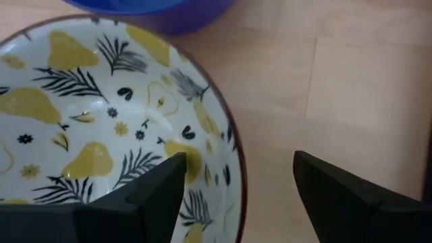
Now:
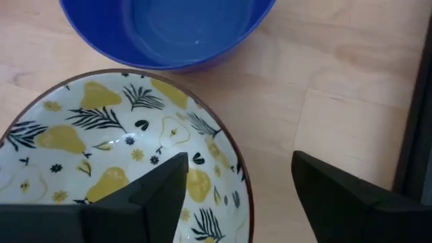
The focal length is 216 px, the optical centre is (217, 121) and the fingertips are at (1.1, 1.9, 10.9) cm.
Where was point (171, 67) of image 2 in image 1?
[143, 12]
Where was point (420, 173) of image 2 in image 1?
out of view
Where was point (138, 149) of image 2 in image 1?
[122, 122]
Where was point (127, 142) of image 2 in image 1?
[110, 114]
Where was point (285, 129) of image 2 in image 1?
[294, 86]
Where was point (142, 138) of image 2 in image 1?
[125, 109]
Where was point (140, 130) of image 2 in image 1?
[123, 100]
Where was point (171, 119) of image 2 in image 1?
[157, 86]
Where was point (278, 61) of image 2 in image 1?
[280, 10]
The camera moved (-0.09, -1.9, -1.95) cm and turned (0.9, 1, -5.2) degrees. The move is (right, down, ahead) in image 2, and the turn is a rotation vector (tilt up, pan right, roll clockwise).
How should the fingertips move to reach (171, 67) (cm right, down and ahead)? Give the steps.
Match in image 1: (143, 12)
Lens distortion: small
Corrected for the turn = (143, 12) rotated by (-0.9, -1, 5.2) degrees = (149, 9)
Shift in y = 9 − 67 = -58 px
Pixels from centre = 9 − 121 = -112 px
Depth = (focal length × move down − pixels from centre × move ahead) ÷ shift = (216 × (-1.9) − (-112) × (-1.95)) ÷ (-58) = (-410.4 − 218.4) ÷ (-58) = -628.8 ÷ (-58) = 10.8 cm
Right of the camera = (x − centre x) × depth ÷ focal length = (171 − 217) × 10.8 ÷ 216 = -2.3 cm
Down from the camera = (y − centre y) × depth ÷ focal length = (67 − 121) × 10.8 ÷ 216 = -2.7 cm
Offset = (right, down, depth) − fingertips = (-2.3, -2.7, 10.8) − (1.1, 1.9, 10.9) = (-3.4, -4.6, -0.1) cm
Would closing now pinch that exact spot? no
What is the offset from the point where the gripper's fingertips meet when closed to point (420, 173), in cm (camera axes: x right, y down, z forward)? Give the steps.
Match in image 1: out of view, so can't triangulate
Depth ≈ 12.3 cm
Right of the camera = (x − centre x) × depth ÷ focal length = (420 − 217) × 12.3 ÷ 216 = 11.6 cm
Down from the camera = (y − centre y) × depth ÷ focal length = (173 − 121) × 12.3 ÷ 216 = 3.0 cm
Offset = (right, down, depth) − fingertips = (11.6, 3.0, 12.3) − (1.1, 1.9, 10.9) = (10.5, 1.1, 1.4) cm
Would closing now pinch that exact spot? no
